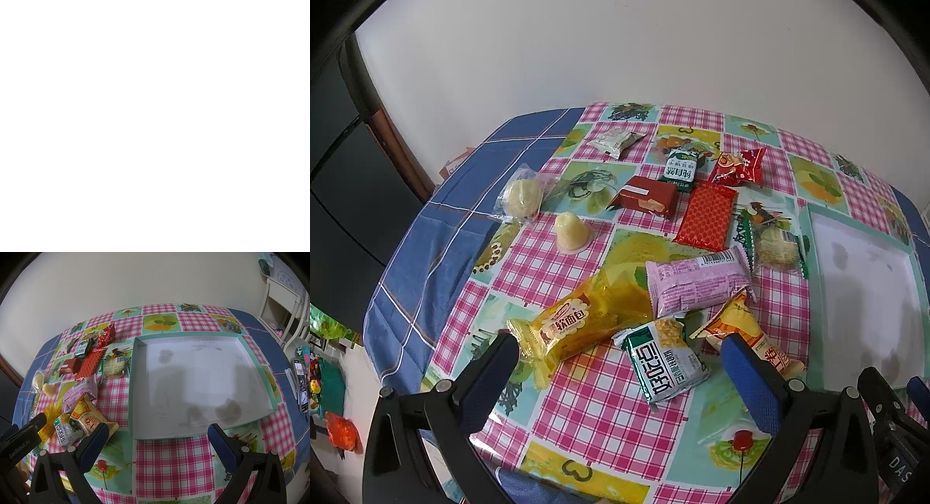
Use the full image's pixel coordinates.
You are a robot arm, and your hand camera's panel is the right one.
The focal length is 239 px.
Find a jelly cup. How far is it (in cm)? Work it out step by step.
Position in the image: (572, 232)
Opposite edges: (571, 212), (577, 254)
Apparent size = √((577 - 571)² + (254 - 212)²) = 42 px
Real size ≈ 4.9 cm
Distance from the camera = focal length · real size / apparent size = 239 · 4.9 / 42 = 27.9 cm
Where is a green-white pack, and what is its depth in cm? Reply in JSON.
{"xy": [660, 363], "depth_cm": 17.5}
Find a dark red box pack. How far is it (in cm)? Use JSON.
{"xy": [647, 196], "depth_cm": 27.3}
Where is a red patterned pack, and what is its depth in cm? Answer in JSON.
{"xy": [707, 217], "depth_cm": 26.4}
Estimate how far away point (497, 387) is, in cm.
7.7
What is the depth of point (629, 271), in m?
0.25
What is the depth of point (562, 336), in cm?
17.6
